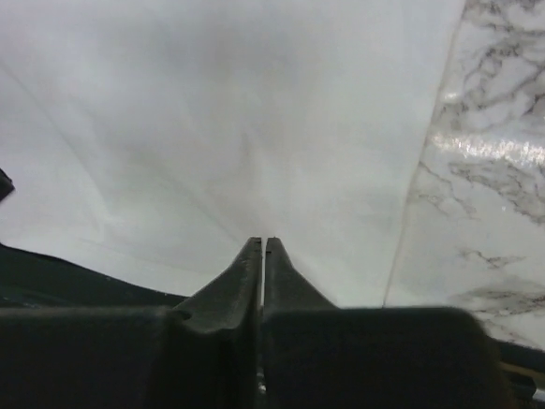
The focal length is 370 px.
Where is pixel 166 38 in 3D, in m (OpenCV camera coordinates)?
(-0.062, -0.097, 0.213)

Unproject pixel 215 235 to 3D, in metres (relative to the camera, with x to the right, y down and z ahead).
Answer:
(-0.041, 0.022, 0.267)

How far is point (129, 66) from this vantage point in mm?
227

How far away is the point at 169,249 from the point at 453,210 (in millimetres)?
201

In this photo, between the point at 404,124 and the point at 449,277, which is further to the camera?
the point at 449,277

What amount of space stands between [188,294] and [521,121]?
255 millimetres

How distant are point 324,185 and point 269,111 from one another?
0.056 m

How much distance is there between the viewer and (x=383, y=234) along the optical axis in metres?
0.231

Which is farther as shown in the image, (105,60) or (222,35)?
(105,60)

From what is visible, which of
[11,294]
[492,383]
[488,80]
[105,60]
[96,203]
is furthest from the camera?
[11,294]

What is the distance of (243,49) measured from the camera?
0.203 m

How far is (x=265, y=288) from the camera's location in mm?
94

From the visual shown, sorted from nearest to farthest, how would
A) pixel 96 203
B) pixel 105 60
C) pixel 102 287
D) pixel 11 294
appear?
pixel 105 60 → pixel 96 203 → pixel 102 287 → pixel 11 294

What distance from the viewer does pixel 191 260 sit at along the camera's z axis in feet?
0.929

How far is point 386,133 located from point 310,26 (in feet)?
0.231

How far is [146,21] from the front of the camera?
0.211 meters

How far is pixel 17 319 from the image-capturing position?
3.5 centimetres

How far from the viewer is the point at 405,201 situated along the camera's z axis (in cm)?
21.8

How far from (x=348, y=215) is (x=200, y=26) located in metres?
0.141

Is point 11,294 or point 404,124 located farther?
point 11,294

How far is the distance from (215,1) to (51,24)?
0.113 meters

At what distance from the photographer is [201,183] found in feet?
0.825

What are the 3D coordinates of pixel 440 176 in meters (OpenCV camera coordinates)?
(0.095, -0.016, 0.206)
